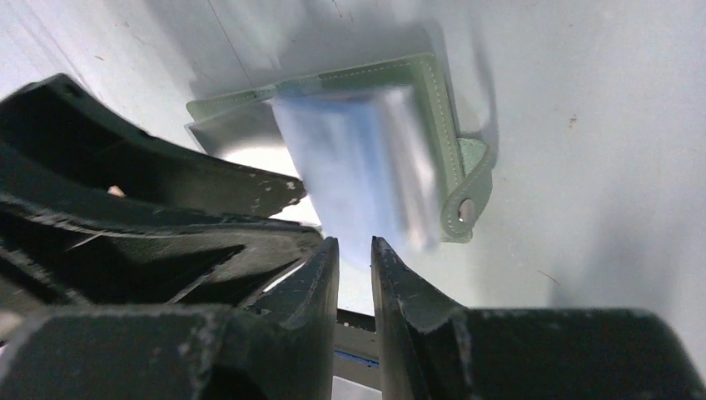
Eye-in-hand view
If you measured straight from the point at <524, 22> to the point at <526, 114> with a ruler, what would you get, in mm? 36 millimeters.
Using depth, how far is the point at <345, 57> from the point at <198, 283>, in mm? 116 millimeters.
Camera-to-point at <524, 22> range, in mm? 126 millimeters.
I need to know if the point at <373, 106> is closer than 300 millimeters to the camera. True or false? True.
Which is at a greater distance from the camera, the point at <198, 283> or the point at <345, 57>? The point at <345, 57>.
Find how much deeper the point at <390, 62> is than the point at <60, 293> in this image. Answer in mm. 40 millimeters.
